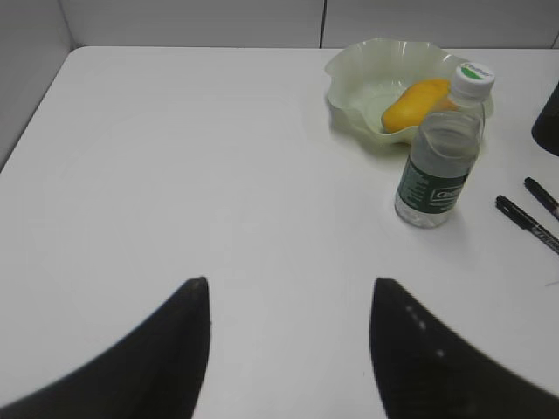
Operator: What's the distance to the bottle at [441, 147] from the camera position?
a) 63.0 centimeters
b) 37.7 centimeters
Robot: b
Operator: How far does point [8, 195] lie from the point of view of this shot?
a) 28.0 centimeters
b) 46.3 centimeters
Robot: b
Operator: Point [230, 30] farther than point [109, 152] by?
a) 4.3 centimeters
b) 8.3 centimeters
c) 16.1 centimeters
d) 2.2 centimeters
Robot: c
Operator: Tell me the distance from the viewpoint to point [336, 221].
a) 45.3 centimeters
b) 85.9 centimeters
Robot: a
